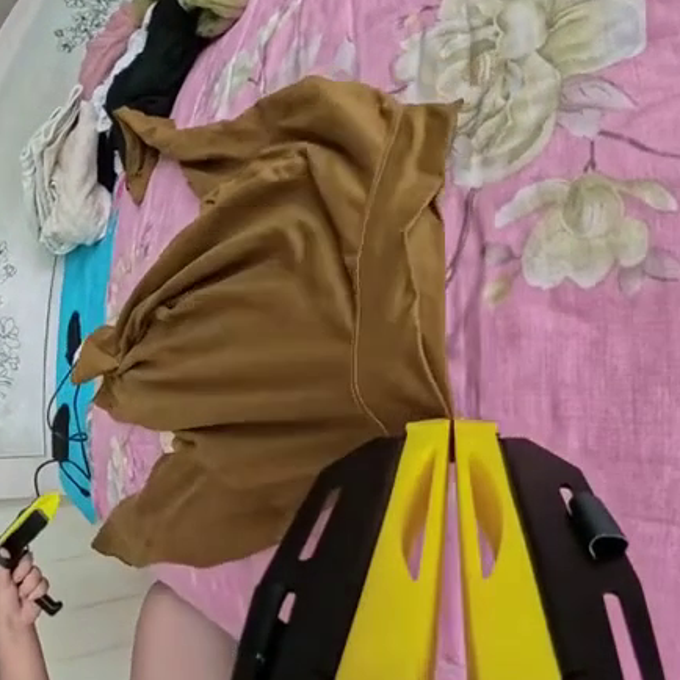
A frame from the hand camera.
Point 658,199 is how far from the camera? Give it in inches. Roughly is fine. Use a full sentence.

From the lens, point 658,199 is about 7 inches away.

Point 157,162 and point 658,199: distance? Give it in inches. Roughly is fine. Use a full sentence.

The distance from point 157,162 to point 658,199 is 32 inches.

Compute the depth of point 669,328 in camera coordinates. Give it in inches. Roughly is fine. Use a full sentence.

Point 669,328 has a depth from the camera of 6 inches.

Does point 342,97 appear closer to the camera than point 157,162 in this picture?

yes

Determine whether point 625,373 or point 295,85 is closer to the camera. Use a full sentence.

In the depth comparison of point 625,373 and point 295,85, the closer one is point 625,373.

Report the point-to-point distance between point 625,373 and point 669,328. Give it in inches. Roughly is fine. Use a full sentence.

Measured point to point, point 625,373 and point 669,328 are 1 inch apart.

